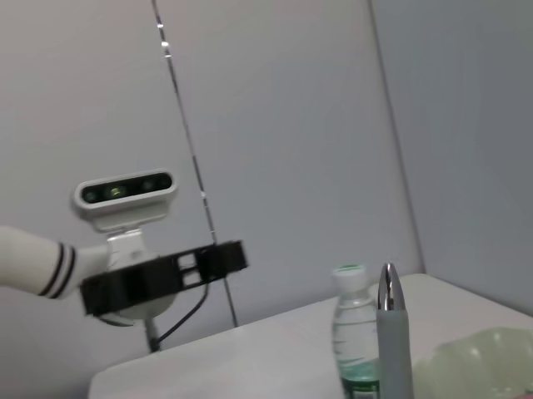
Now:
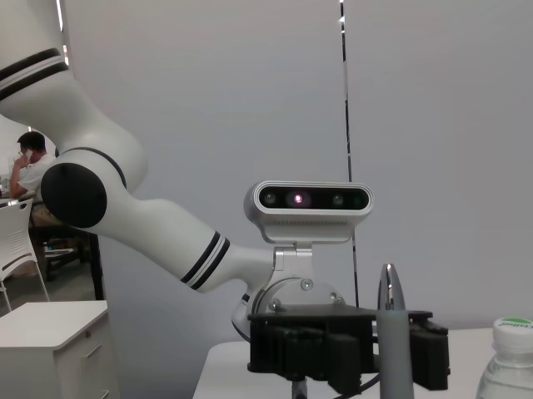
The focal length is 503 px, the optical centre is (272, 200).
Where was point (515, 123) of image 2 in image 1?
[333, 115]
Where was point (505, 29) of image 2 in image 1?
[310, 36]
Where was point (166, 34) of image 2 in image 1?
out of view
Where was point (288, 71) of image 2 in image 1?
[125, 91]
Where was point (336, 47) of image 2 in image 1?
[168, 65]
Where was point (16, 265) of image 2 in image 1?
out of view
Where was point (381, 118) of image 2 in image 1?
[221, 125]
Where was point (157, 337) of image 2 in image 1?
[33, 380]
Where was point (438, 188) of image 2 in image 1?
[282, 180]
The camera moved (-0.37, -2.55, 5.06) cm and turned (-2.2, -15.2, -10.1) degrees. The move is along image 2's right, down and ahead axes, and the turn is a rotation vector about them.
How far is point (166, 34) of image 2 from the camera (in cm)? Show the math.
Match in image 1: out of view, so can't triangulate
Depth ≈ 76.0 cm
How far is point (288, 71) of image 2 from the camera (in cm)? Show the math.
Match in image 1: (125, 91)
Lens distortion: small
Without the rotation = (125, 91) rotated by (2.2, 15.2, 10.1) degrees = (283, 63)
Parallax in y = 63 − 71 = -8 px, too small to triangulate
Depth ≈ 76.9 cm
